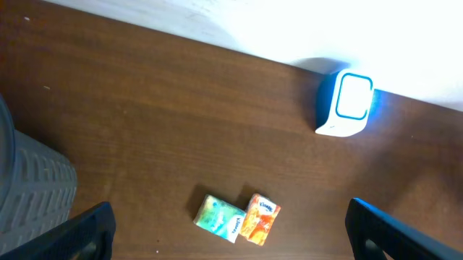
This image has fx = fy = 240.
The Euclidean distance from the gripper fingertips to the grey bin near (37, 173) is 223 mm.
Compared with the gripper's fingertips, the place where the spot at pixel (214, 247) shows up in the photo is lower.
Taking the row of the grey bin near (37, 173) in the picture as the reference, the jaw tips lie below it.
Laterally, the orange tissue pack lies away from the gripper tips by 54 mm right.
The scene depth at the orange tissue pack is 416 mm.
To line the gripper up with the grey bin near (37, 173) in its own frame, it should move 184 mm left and 62 mm down.
